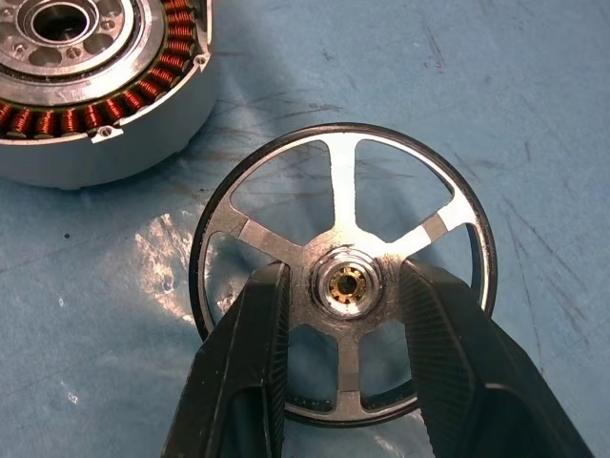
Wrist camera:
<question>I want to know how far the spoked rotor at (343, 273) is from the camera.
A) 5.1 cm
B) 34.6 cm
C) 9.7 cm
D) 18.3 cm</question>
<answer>C</answer>
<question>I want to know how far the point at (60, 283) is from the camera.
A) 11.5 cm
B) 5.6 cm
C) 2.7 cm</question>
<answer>A</answer>
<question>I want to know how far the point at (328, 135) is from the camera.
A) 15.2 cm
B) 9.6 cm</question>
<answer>B</answer>
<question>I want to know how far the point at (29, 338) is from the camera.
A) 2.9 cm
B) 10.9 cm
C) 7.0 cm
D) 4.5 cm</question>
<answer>B</answer>
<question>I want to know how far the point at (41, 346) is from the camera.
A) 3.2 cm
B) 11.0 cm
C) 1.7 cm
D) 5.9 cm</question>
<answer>B</answer>
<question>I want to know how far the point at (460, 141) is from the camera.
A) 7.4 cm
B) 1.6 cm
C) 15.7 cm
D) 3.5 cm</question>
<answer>C</answer>
